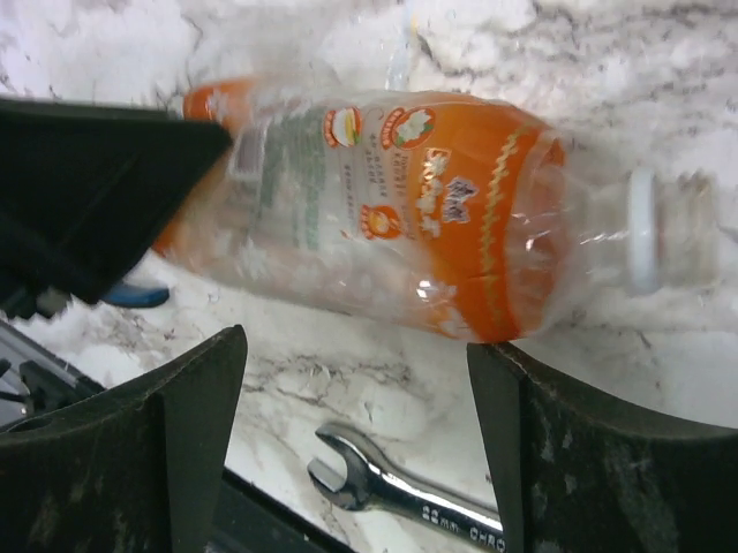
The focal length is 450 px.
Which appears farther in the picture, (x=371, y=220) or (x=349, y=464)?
(x=349, y=464)

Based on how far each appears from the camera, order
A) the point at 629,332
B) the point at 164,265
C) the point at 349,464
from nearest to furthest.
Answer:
the point at 629,332, the point at 349,464, the point at 164,265

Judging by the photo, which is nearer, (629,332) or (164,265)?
(629,332)

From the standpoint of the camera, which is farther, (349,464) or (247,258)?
(349,464)

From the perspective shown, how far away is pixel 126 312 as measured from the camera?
312mm

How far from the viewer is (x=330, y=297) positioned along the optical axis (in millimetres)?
151

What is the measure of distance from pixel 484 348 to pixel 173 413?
8.1 centimetres

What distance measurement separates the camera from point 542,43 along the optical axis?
0.457 feet

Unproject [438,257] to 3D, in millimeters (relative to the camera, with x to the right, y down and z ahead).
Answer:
(17, -6, 116)

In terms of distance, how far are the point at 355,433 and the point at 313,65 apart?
16.7cm

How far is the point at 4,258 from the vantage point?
0.136 m

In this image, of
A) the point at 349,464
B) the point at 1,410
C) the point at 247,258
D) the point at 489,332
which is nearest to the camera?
the point at 489,332

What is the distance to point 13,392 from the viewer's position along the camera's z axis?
429 mm

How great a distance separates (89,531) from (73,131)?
0.128 metres

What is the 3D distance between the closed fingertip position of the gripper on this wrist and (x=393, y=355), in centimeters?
5.2

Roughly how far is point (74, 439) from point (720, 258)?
0.520 feet

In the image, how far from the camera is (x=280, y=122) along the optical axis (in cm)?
15.7

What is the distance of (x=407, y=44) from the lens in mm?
162

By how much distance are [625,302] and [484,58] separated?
92mm

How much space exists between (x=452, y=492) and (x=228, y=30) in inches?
9.09

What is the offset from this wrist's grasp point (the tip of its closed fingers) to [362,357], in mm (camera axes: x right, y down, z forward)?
(1, 16, 57)

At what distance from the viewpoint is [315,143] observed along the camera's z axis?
14.1 cm

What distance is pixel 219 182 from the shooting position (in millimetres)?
177

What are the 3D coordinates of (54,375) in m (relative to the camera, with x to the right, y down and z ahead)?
(-0.287, 0.086, 0.403)

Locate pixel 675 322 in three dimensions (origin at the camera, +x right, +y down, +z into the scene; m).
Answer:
(0.092, 0.013, 0.137)

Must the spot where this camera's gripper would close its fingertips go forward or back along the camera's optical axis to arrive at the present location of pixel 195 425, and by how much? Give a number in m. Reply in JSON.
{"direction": "back", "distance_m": 0.042}

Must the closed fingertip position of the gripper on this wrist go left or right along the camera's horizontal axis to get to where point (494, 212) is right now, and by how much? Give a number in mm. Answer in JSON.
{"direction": "right", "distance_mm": 34}
